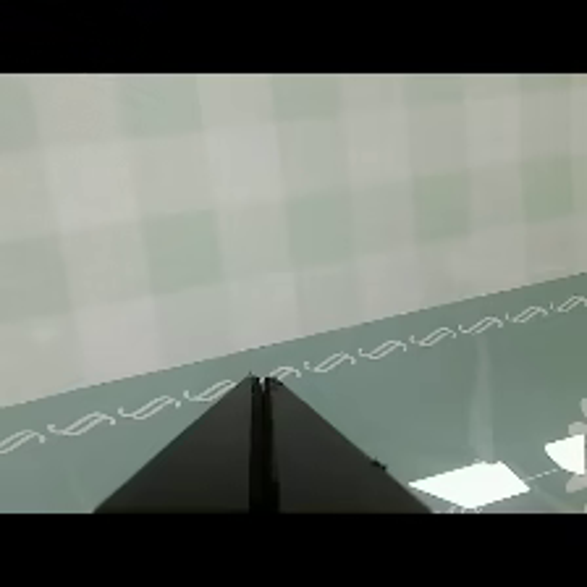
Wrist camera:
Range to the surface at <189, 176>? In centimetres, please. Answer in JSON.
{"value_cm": 33}
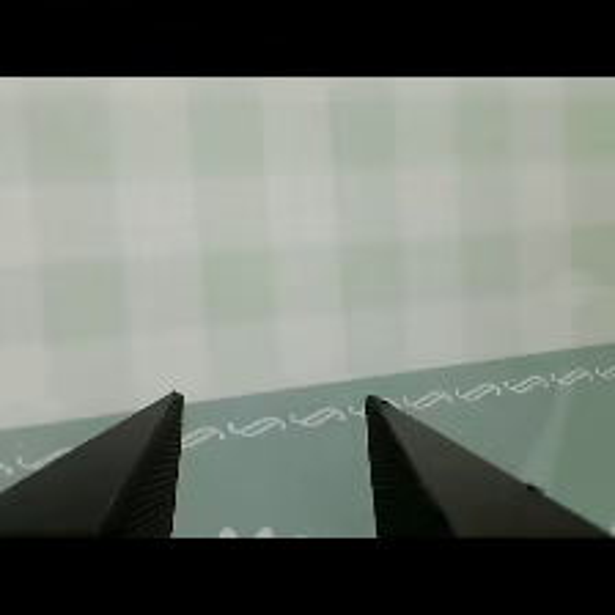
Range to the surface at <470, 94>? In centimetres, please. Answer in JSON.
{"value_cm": 39}
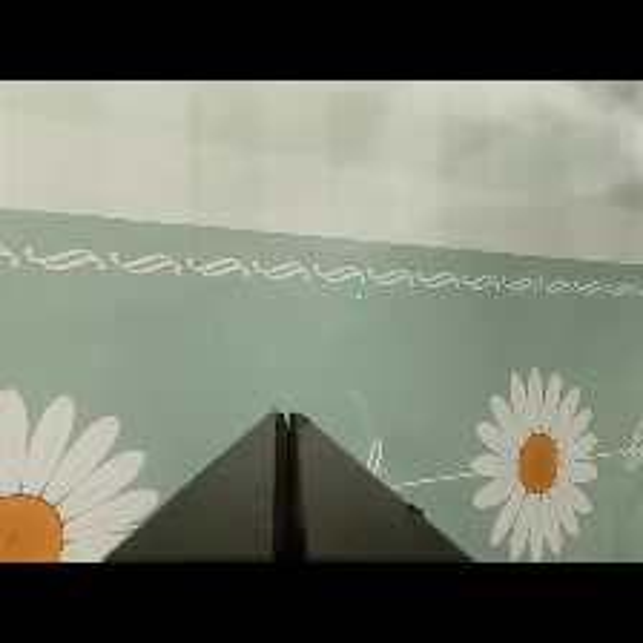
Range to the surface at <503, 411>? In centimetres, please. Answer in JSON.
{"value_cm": 43}
